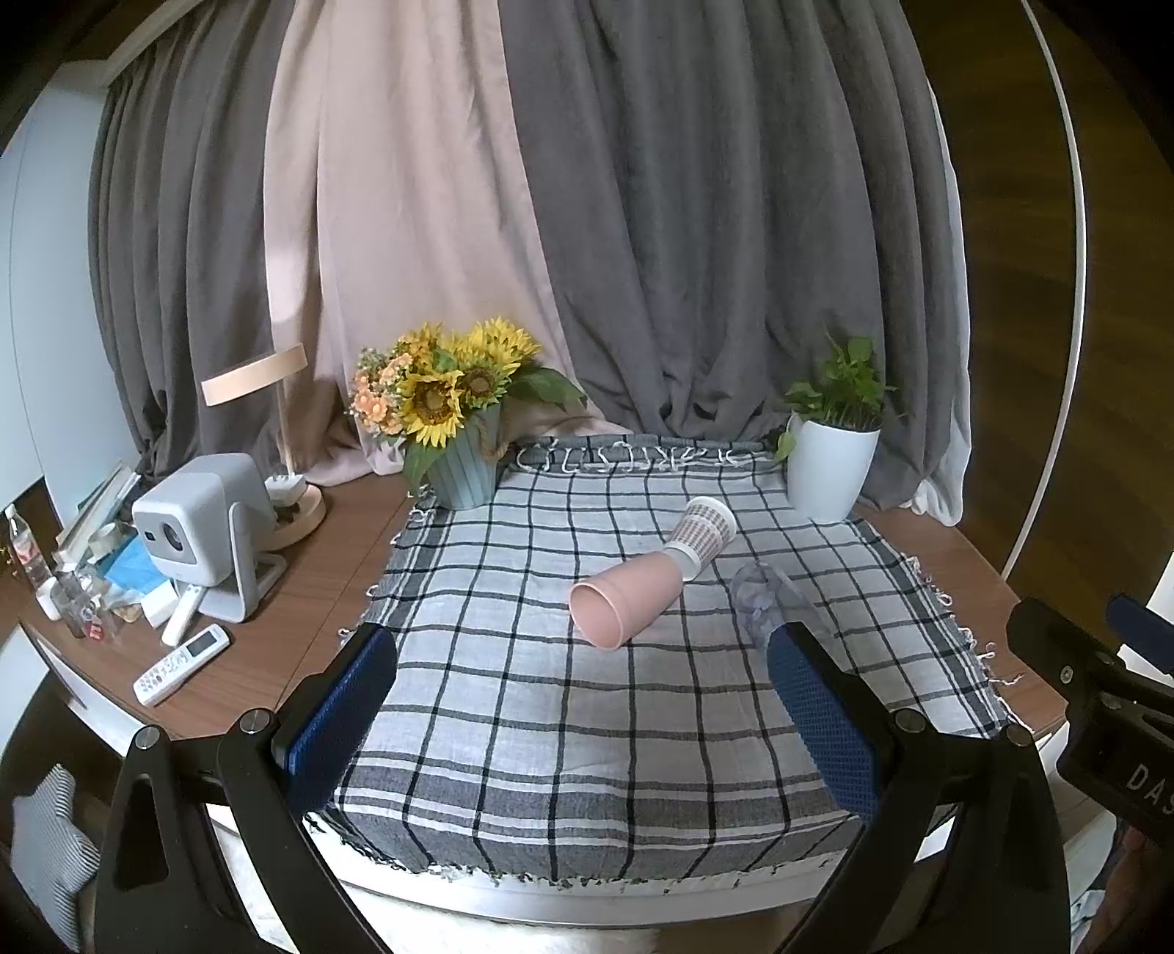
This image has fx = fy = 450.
Getting the pink cup near (x=613, y=604) to the white potted plant near (x=833, y=428) means moving it which way on screen, right or left?
right

In the camera view, which way is the white potted plant near (x=833, y=428) from the checked cloth near (x=523, y=750): left or right?
right

Which way, up or down in the image, would the checked cloth near (x=523, y=750) have to slide to end up at the pink cup near (x=613, y=604)?
up

For grasp planning: is the width of the pink cup near (x=613, y=604) more than 0.04 m? (yes/no)
yes

Destination is the checked cloth near (x=523, y=750). Moving the white potted plant near (x=833, y=428) there: closer to the camera or farther from the camera?
closer

Which direction on screen, down or up, brings the white potted plant near (x=833, y=428) to the pink cup near (x=613, y=604)?
down

